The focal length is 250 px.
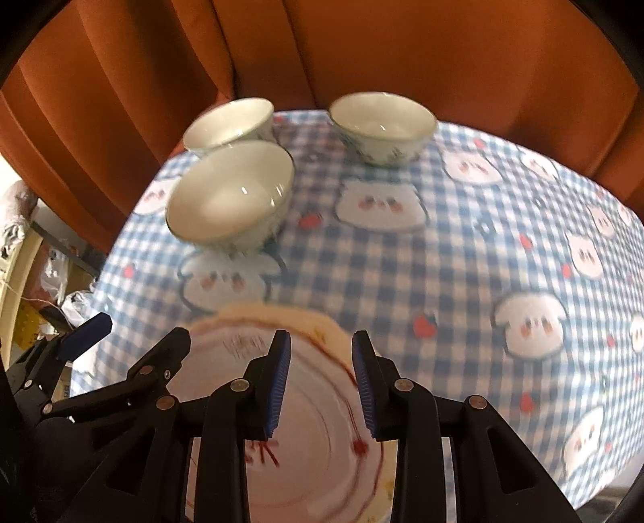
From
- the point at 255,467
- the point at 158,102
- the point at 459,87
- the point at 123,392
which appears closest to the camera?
the point at 123,392

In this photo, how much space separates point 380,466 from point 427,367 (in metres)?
0.10

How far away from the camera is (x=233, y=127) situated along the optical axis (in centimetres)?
29.8

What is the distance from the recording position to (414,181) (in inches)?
10.72

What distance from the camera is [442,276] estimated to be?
0.715ft

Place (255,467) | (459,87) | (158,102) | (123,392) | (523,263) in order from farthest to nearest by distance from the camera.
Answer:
1. (158,102)
2. (459,87)
3. (523,263)
4. (255,467)
5. (123,392)

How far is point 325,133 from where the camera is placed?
1.076 feet

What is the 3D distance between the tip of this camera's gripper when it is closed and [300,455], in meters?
0.09

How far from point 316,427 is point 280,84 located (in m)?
0.45

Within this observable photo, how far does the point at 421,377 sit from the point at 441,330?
1.78 inches

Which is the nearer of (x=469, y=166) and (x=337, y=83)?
(x=469, y=166)

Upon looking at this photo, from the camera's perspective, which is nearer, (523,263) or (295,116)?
(523,263)

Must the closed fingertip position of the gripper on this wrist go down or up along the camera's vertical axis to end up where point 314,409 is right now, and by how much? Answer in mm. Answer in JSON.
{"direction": "down", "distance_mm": 53}

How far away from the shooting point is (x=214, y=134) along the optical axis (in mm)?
292

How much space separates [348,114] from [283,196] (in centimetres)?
17.2

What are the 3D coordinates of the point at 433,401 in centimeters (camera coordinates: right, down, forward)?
(3.5, 3.9, 6.4)

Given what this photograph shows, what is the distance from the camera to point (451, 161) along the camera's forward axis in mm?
285

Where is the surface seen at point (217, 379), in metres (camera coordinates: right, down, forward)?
(-0.075, 0.076, 0.160)

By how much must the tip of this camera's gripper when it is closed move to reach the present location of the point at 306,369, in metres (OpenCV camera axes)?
(-0.010, 0.023, 0.021)

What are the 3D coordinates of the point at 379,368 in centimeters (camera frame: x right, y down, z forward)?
(2.2, 3.4, 8.6)

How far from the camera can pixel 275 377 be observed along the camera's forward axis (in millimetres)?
83

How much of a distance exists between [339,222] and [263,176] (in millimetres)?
92

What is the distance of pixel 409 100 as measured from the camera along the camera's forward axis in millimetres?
245

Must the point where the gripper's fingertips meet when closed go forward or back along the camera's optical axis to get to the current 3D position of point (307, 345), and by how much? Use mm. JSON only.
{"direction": "forward", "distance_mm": 23}

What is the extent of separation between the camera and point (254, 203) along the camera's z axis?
9.43 inches

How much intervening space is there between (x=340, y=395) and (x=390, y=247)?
151 mm

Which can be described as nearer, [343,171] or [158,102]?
[343,171]
